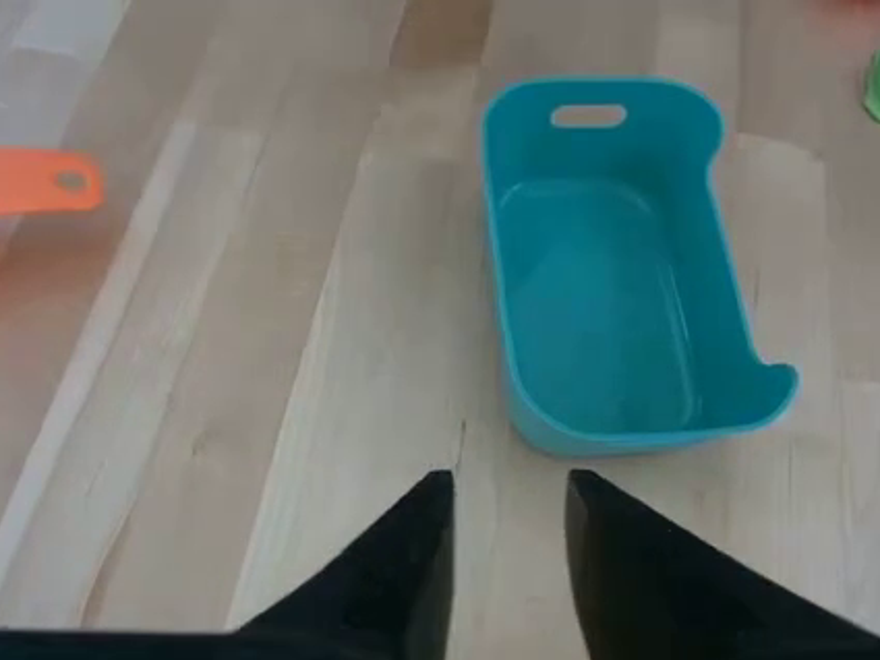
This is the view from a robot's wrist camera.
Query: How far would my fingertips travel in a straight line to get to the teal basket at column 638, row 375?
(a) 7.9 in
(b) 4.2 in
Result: a
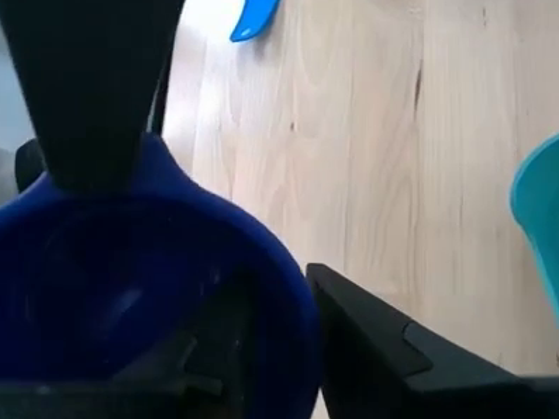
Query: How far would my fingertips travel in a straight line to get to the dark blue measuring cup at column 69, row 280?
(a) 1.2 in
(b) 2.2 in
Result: b
